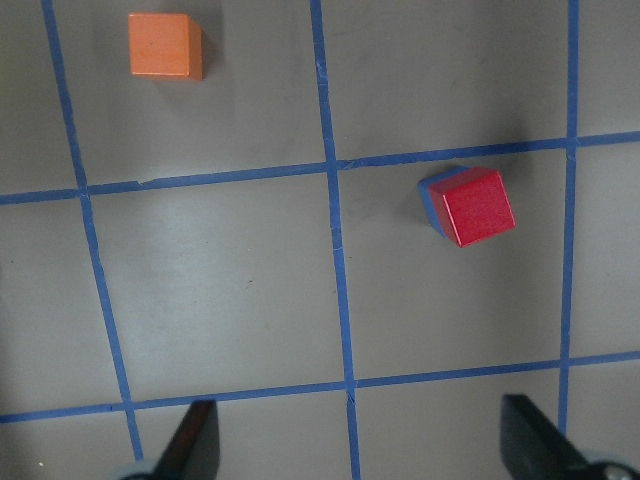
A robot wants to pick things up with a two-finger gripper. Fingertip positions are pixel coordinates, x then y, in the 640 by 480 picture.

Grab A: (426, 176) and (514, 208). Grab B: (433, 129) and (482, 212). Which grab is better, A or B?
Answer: A

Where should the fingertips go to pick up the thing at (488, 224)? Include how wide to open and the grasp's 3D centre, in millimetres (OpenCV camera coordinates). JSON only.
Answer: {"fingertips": [[454, 248], [484, 160]], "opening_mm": 79, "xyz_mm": [126, -30, 398]}

